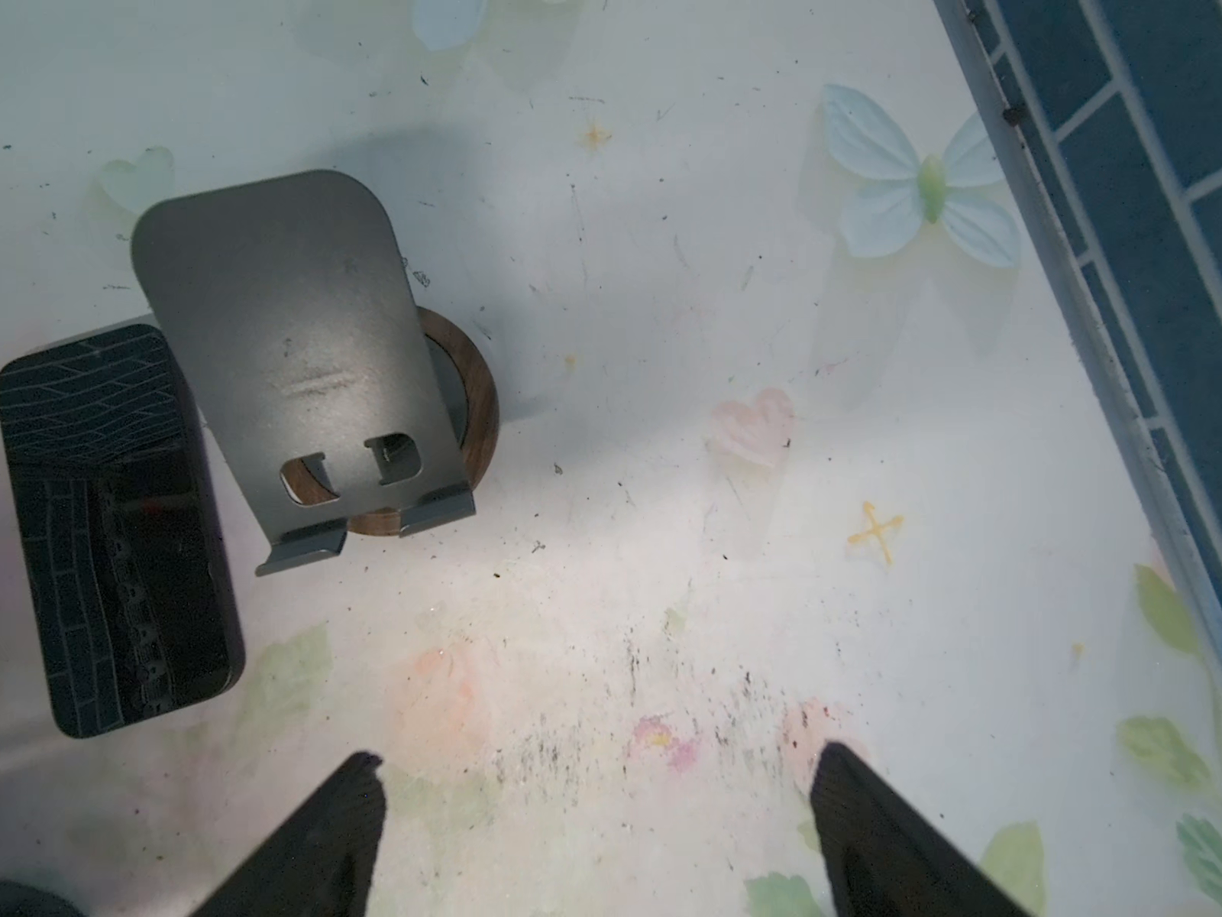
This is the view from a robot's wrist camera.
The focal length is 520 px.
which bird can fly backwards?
The hummingbird.
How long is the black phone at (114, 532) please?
14.9 centimetres.
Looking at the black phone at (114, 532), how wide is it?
7.6 centimetres.
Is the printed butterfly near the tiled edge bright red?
No, it's pale blue with a green body.
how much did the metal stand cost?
Can't tell from a photo.
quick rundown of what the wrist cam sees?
A pale, scuffed surface printed with butterflies, hearts and leaves, with a metal stand and a glossy dark rectangular device on the left. Blue brick-patterned tile runs along the upper right edge. Two blurry dark gripper fingers show at the bottom.
